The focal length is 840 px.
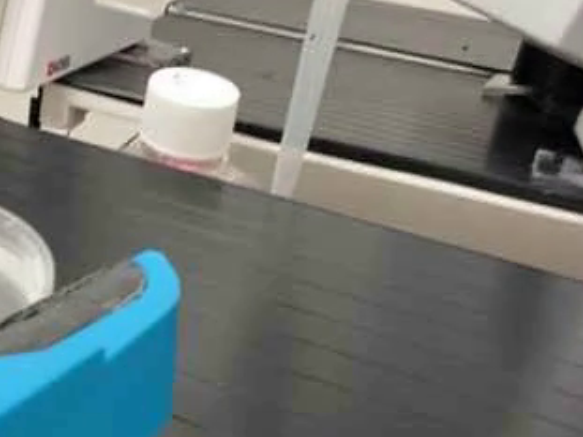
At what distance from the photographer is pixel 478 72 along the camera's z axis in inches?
24.88

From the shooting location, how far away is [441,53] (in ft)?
2.18

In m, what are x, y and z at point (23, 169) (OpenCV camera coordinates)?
(-0.100, -0.018, 0.309)

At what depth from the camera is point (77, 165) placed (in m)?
0.32

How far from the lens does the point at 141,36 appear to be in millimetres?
510

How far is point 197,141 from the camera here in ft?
1.18

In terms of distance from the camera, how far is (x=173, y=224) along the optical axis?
293 mm

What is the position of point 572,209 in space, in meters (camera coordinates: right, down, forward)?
(0.134, -0.005, 0.424)

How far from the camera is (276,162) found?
401mm

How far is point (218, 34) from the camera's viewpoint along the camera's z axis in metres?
0.60

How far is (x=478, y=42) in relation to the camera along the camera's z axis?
2.362 feet
